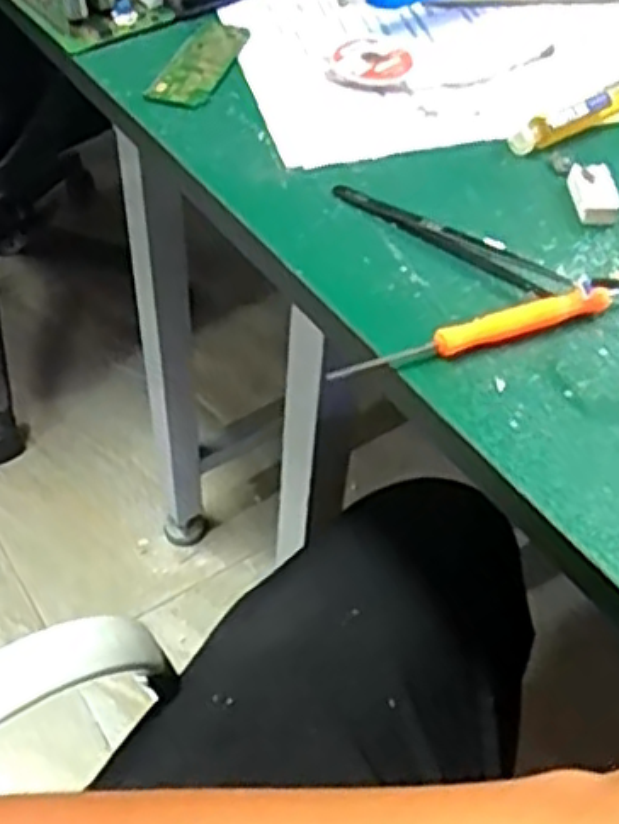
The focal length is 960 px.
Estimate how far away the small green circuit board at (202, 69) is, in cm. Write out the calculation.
Opposite edges: (232, 26), (170, 106)
Actual size: about 5.9 cm
Size in pixels = sqrt((232 - 170)^2 + (106 - 26)^2) = 101 px
Depth = focal length * actual size / size in pixels = 960 * 5.9 / 101 = 56.1 cm
